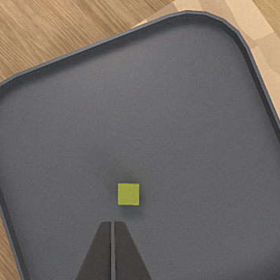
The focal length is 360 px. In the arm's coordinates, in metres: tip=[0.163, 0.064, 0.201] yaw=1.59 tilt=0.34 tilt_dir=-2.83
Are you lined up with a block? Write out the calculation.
Block: pixel (128, 193)
Going straight down, the gripper lands at: (137, 187)
Offset right in the image ≈ -0.008 m
Offset up in the image ≈ -0.006 m
Image right, in the arm's axes = (cos(yaw), sin(yaw)) = (cos(1.59), sin(1.59)) = (-0.019, 1.000)
Image up, in the arm's axes = (-sin(yaw), cos(yaw)) = (-1.000, -0.019)
Move = offset right × image right + offset up × image up = -0.008 × (-0.019, 1.000) + (-0.006) × (-1.000, -0.019) = (0.006, -0.008) m
Goal = tip + move = (0.163, 0.064) + (0.006, -0.008) = (0.169, 0.056) m
Length of the move = √(0.006² + (-0.008)²) = 0.010 m
Lined up (within 0.02 m)? 0.010 < 0.02, so yes
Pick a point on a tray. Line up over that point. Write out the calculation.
Tray: pixel (160, 135)
Going straight down, the gripper lands at: (137, 187)
Offset right in the image ≈ 0.025 m
Offset up in the image ≈ 0.055 m
Image right, in the arm's axes = (cos(yaw), sin(yaw)) = (cos(1.59), sin(1.59)) = (-0.019, 1.000)
Image up, in the arm's axes = (-sin(yaw), cos(yaw)) = (-1.000, -0.019)
Move = offset right × image right + offset up × image up = 0.025 × (-0.019, 1.000) + 0.055 × (-1.000, -0.019) = (-0.055, 0.024) m
Goal = tip + move = (0.163, 0.064) + (-0.055, 0.024) = (0.108, 0.088) m
Length of the move = √((-0.055)² + 0.024²) = 0.060 m
Lined up to begin with (within 0.02 m)? 0.060 ≥ 0.02, so no
